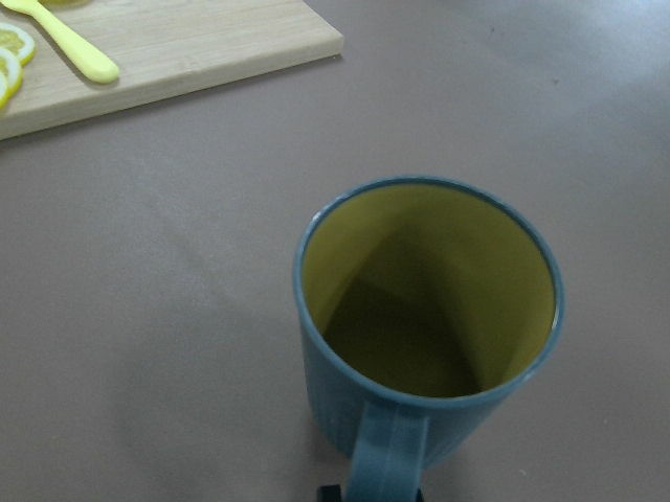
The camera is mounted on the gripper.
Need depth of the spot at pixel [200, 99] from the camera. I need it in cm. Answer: About 35.9 cm
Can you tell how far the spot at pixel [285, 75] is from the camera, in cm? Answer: About 39.9 cm
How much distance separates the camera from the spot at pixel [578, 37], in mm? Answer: About 562 mm
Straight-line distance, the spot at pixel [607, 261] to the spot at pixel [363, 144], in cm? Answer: About 19.2 cm
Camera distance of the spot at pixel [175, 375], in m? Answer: About 0.232 m
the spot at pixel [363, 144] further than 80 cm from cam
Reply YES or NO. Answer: NO
